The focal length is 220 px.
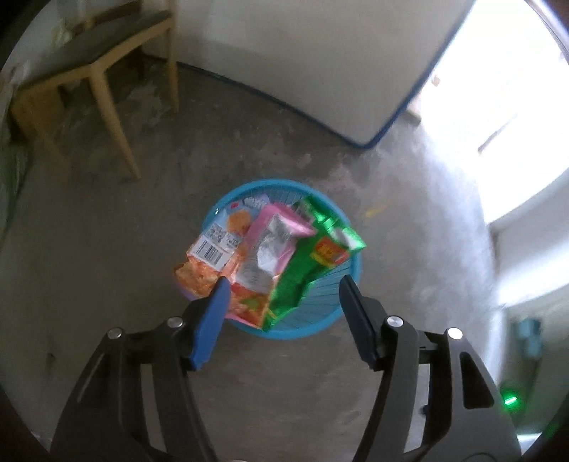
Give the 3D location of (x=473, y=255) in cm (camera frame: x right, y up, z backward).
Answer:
(91.5, -14.3, -76.9)

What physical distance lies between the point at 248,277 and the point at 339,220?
18.1cm

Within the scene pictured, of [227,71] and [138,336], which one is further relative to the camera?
[227,71]

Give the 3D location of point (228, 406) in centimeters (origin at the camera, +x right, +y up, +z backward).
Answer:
(-13.3, -41.3, -36.4)

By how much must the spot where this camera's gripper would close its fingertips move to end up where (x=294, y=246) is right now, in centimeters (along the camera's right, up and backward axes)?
(1.3, 0.4, -20.0)

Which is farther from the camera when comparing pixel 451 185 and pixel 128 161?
pixel 451 185

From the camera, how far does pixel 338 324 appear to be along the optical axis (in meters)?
0.51

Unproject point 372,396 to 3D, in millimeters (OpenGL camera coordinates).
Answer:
(240, -472, -437)

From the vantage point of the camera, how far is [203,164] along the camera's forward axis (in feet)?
1.99

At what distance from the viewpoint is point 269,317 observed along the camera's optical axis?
0.860 ft

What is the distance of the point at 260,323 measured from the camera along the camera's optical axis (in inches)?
10.17

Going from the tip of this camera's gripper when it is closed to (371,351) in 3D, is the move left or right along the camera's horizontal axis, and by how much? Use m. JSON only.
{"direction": "right", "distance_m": 0.032}

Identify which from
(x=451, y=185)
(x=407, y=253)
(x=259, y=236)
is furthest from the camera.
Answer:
(x=451, y=185)

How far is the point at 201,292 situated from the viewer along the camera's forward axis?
10.17 inches

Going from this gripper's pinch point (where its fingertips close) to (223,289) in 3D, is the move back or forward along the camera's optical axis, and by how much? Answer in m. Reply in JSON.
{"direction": "back", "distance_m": 0.022}

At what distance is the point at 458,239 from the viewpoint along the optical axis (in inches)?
30.44

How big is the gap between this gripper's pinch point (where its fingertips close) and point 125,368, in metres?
0.10

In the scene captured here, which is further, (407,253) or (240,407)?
(407,253)

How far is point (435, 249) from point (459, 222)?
31.0cm

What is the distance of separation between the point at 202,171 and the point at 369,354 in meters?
0.63

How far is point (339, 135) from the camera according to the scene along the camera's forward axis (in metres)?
0.80

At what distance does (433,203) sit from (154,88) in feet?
4.44

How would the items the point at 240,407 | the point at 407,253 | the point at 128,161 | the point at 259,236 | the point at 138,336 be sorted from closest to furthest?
the point at 138,336, the point at 259,236, the point at 240,407, the point at 128,161, the point at 407,253

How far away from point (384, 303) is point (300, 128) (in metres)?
0.67

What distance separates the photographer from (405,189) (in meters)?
0.79

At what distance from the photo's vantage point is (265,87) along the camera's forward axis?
0.77 m

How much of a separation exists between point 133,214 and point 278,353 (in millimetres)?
519
